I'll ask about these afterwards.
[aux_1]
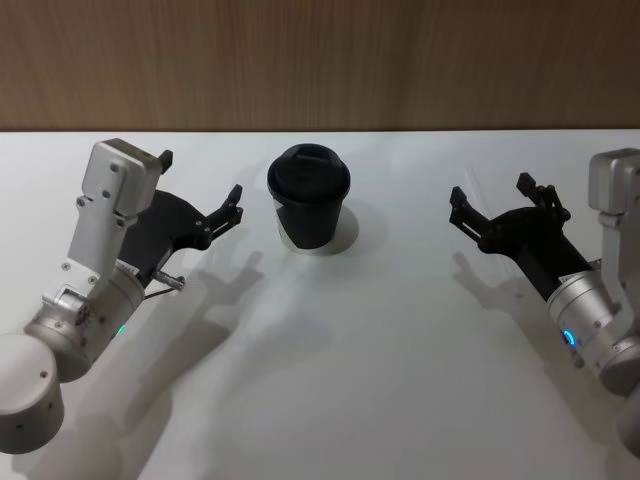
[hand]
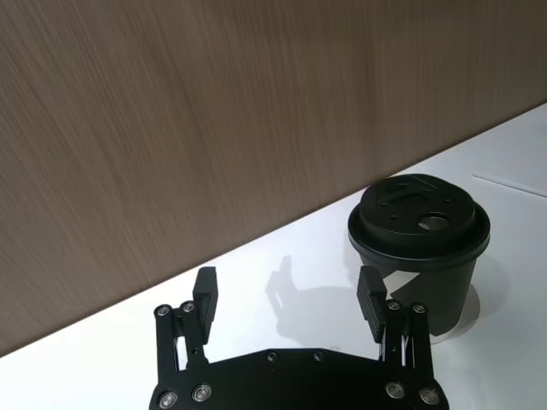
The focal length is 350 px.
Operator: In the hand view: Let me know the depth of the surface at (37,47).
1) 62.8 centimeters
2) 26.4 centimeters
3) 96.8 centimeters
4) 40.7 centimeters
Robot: 2)
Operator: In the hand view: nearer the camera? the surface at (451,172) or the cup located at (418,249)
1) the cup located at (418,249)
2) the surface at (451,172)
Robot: 1)
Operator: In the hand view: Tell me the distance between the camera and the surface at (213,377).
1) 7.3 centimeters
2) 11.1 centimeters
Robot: 2)
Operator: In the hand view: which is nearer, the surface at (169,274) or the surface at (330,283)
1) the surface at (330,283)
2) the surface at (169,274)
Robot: 1)
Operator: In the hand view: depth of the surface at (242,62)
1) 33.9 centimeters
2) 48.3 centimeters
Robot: 1)
